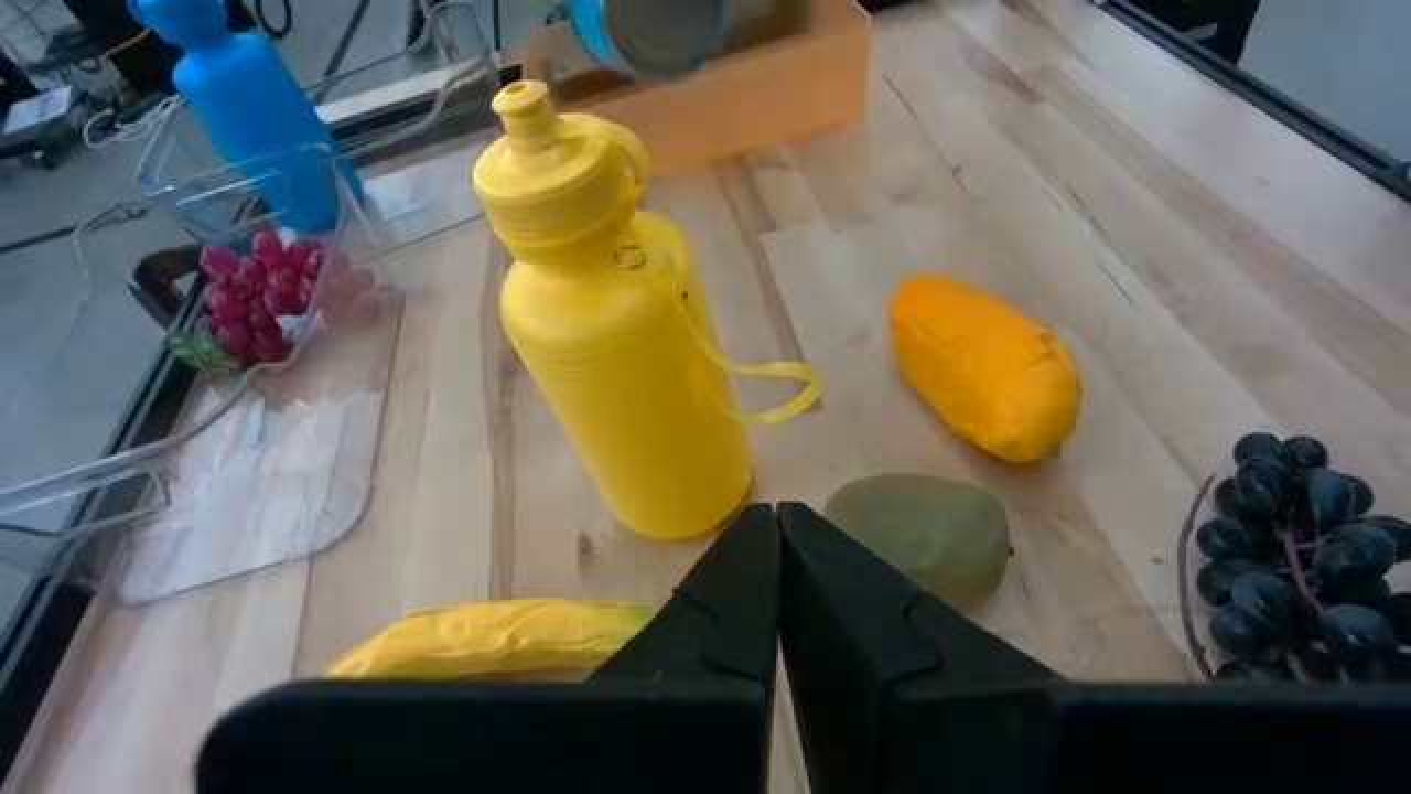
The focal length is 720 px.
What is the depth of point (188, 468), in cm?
43.4
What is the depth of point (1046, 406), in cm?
28.4
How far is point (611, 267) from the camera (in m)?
0.23
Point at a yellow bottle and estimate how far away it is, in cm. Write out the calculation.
Pixel: (605, 312)
Edge pixels: (512, 342), (695, 277)
Size in the image = sqrt((695 - 512)**2 + (342 - 277)**2) = 194 px
Real size ~ 6.7 cm
Depth = focal length * real size / size in the image = 720 * 6.7 / 194 = 24.9 cm
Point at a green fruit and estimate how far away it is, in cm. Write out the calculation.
Pixel: (929, 521)
Edge pixels: (869, 478), (1001, 573)
Size in the image = sqrt((1001 - 869)**2 + (573 - 478)**2) = 163 px
Real size ~ 5.8 cm
Depth = focal length * real size / size in the image = 720 * 5.8 / 163 = 25.6 cm
